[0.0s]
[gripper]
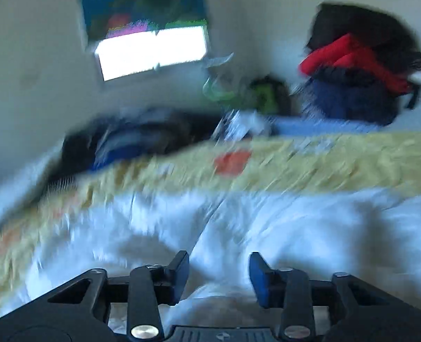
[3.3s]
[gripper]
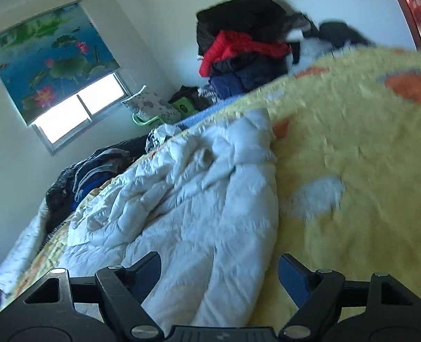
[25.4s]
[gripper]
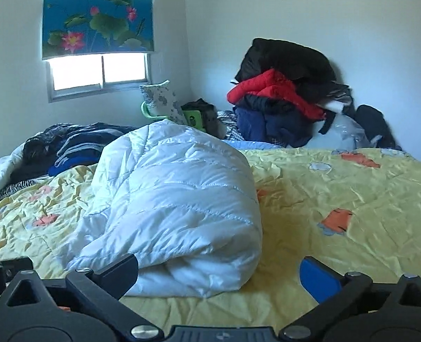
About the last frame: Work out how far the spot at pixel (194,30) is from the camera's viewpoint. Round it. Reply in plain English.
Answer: Roughly 2.8 meters.
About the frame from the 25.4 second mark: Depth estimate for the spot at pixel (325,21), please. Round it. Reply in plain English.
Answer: Around 1.8 meters.
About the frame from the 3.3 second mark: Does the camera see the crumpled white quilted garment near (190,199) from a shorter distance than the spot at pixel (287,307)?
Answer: No
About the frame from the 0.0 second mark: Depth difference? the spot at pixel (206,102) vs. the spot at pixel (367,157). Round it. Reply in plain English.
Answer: Close to 2.0 meters.
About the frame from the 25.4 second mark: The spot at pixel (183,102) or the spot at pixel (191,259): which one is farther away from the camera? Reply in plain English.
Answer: Farther: the spot at pixel (183,102)
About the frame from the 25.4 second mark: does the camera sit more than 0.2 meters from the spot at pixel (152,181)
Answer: Yes
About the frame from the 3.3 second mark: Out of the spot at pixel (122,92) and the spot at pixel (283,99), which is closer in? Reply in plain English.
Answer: That would be the spot at pixel (283,99).
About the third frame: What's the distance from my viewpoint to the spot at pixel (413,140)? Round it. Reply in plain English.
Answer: About 1.6 meters.
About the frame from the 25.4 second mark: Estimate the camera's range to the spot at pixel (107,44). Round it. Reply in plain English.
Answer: Roughly 2.2 meters.
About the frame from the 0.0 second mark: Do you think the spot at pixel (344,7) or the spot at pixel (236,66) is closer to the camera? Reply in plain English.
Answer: The spot at pixel (344,7) sits closer.
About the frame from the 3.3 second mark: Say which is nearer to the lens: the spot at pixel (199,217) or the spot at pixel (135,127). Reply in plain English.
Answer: The spot at pixel (199,217) is in front.
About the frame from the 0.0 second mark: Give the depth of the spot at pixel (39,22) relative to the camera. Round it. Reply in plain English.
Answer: The depth is 1.5 meters.
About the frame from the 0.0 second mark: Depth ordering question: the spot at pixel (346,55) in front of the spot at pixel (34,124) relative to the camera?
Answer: Yes
